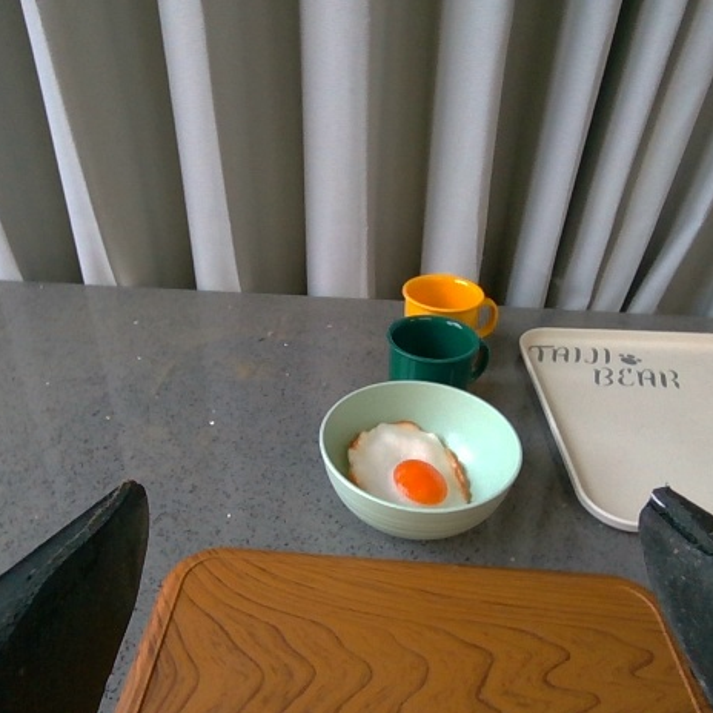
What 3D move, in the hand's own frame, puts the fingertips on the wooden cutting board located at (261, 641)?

Move 4.6 cm left, 21.0 cm down and 12.8 cm forward.

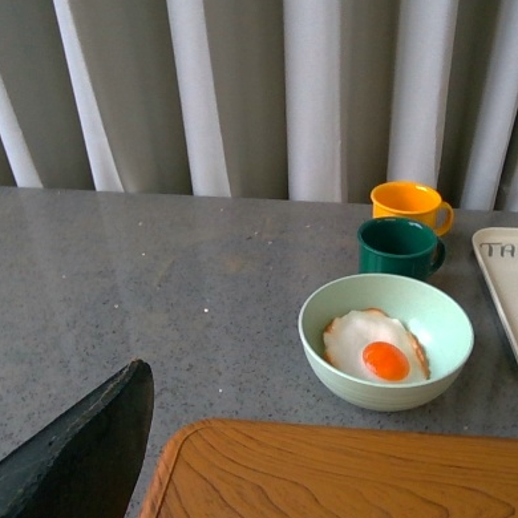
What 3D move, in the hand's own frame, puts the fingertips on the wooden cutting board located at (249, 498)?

Move 4.8 cm left, 21.0 cm down and 12.9 cm forward.

